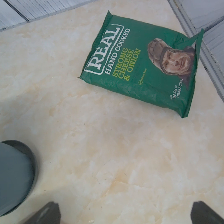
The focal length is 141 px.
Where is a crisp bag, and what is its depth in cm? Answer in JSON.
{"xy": [143, 65], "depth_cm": 29.9}
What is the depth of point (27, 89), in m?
0.333
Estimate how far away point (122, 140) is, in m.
0.283
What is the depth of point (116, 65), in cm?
30.1
